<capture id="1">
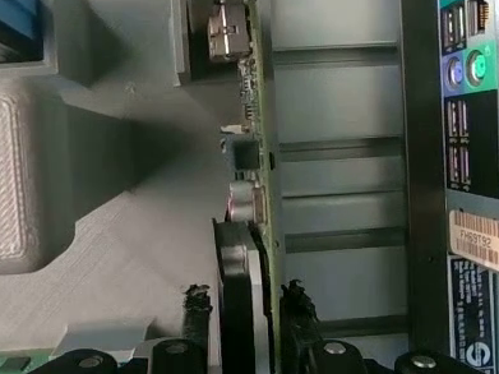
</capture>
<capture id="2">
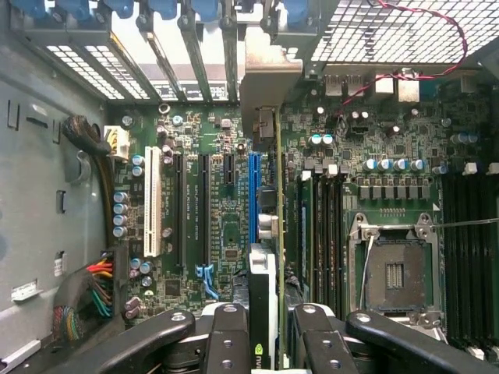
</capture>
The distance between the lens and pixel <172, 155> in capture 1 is 20.9 cm.
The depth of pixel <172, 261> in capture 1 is 21.3 cm.
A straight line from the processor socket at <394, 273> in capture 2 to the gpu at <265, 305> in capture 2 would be 17.6 cm long.
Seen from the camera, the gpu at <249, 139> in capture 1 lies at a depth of 13.5 cm.
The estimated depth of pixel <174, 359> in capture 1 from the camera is 10.2 cm.
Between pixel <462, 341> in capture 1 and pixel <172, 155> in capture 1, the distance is 14.1 cm.
